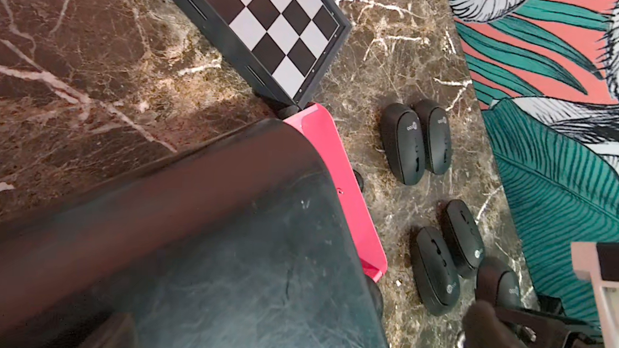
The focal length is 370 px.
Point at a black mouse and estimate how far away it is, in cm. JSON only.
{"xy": [430, 256], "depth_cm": 43.3}
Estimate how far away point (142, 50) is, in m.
0.302
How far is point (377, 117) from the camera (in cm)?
46.5
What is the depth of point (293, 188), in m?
0.142
